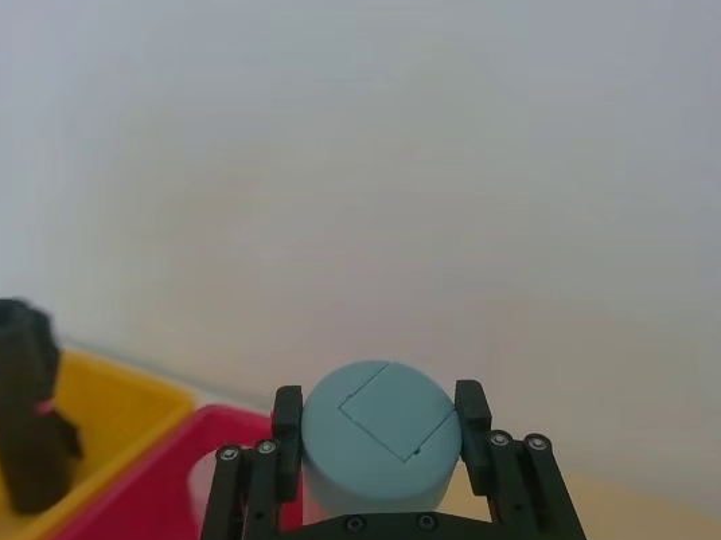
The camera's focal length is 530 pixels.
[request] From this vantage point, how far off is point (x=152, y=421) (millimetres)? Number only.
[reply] 423
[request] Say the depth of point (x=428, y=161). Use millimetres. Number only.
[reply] 377
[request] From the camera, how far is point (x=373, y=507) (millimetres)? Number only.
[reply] 143
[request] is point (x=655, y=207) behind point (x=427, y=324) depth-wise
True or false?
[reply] False.
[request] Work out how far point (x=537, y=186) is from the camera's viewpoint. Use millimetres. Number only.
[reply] 354
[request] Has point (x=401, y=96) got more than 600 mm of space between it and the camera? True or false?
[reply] False.
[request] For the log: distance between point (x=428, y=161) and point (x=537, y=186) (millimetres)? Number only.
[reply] 76
